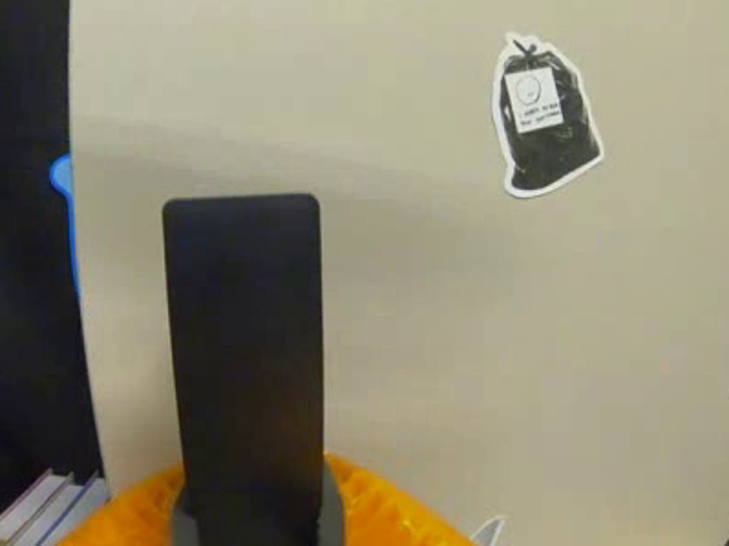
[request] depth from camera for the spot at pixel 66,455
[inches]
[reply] 28.0
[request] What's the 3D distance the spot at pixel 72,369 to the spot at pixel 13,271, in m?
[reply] 0.167
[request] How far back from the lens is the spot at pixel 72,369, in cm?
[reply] 70.0
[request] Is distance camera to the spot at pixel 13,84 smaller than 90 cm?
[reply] Yes
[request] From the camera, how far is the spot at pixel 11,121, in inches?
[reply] 25.8
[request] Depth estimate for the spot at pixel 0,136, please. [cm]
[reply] 65.5
